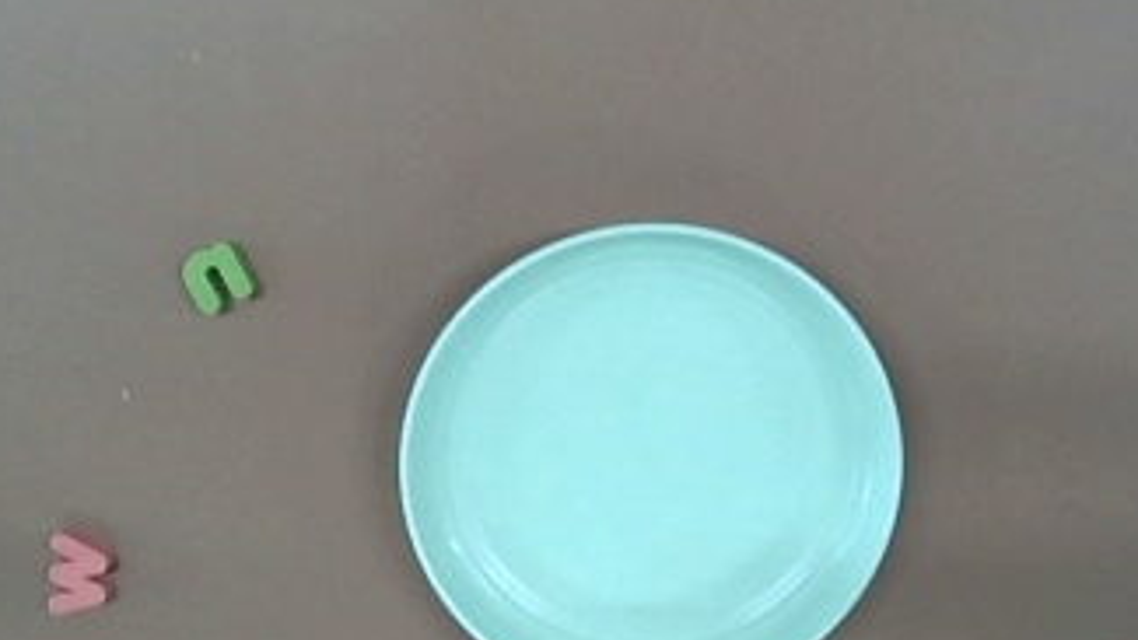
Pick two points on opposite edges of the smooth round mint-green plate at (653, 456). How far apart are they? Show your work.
Actual size ≈ 19.9 cm
Edge pixels: (400, 465), (901, 465)
Size in pixels = 901 − 400 = 501 px
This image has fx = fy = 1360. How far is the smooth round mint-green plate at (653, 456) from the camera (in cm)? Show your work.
Depth = focal length × actual size / size in pixels = 1360 × 19.9 / 501 = 54.0 cm
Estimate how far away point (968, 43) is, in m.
0.522
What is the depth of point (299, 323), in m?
0.548
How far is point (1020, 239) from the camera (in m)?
0.539
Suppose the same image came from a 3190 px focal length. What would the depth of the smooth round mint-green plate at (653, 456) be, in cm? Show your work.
Depth = focal length × actual size / size in pixels = 3190 × 19.9 / 501 = 126.7 cm
